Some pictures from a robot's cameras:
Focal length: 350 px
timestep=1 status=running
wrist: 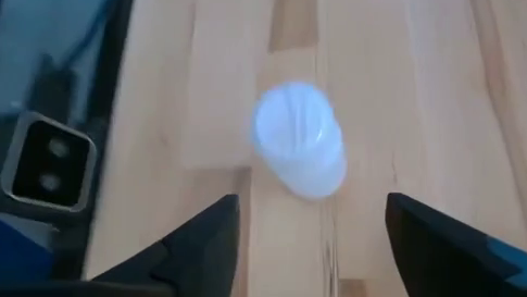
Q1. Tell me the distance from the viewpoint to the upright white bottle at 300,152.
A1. 12.1cm

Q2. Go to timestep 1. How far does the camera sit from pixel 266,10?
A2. 21.9cm

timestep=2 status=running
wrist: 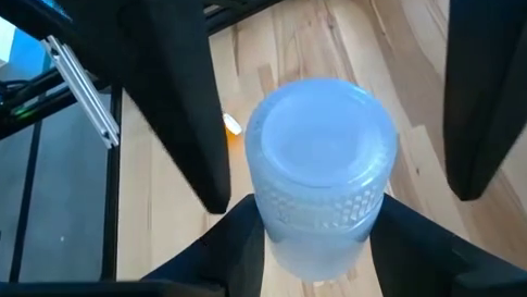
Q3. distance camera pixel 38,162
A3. 199.2cm

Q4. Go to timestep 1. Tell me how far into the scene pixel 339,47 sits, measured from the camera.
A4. 19.6cm

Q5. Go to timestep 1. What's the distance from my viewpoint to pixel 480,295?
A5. 6.2cm

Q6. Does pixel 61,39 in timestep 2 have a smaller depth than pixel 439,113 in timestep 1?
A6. No

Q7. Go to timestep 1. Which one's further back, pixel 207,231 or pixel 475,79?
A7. Pixel 475,79

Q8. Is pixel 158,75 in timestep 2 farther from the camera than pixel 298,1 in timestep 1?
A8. No

